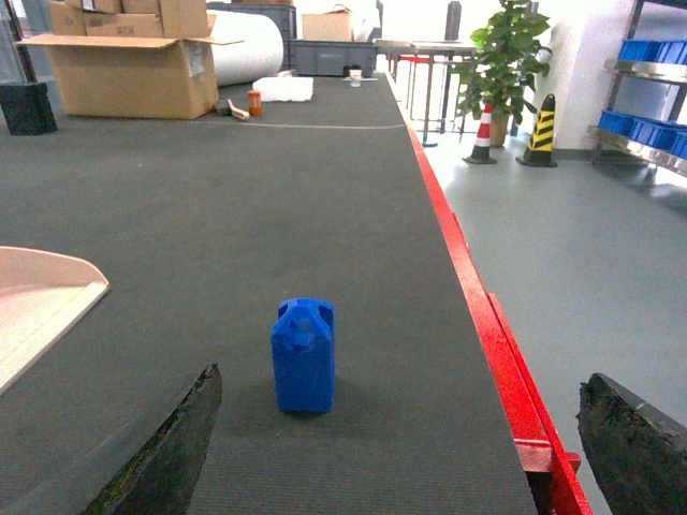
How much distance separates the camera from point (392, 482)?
30.9cm

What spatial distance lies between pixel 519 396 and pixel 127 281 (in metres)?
0.479

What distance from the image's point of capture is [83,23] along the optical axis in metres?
1.385

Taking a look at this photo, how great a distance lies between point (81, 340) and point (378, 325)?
31.3 cm

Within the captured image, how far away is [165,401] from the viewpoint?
0.082m

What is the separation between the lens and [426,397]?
1.249 ft

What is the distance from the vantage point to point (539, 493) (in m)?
0.317

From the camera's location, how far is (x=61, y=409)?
36.4cm

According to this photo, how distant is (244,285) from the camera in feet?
1.794

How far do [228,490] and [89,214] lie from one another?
2.081ft

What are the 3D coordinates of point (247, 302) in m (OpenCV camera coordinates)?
(-0.126, 0.044, 0.513)

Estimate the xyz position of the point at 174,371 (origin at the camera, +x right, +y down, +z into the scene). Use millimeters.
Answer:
(-169, 101, 404)

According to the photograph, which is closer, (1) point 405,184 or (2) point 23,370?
(2) point 23,370

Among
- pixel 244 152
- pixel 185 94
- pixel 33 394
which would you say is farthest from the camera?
pixel 185 94

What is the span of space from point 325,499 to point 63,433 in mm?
220

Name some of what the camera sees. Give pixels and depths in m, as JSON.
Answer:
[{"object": "tray", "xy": [44, 290], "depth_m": 0.521}]

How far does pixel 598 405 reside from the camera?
0.088 m

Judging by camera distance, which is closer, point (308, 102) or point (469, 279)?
point (469, 279)
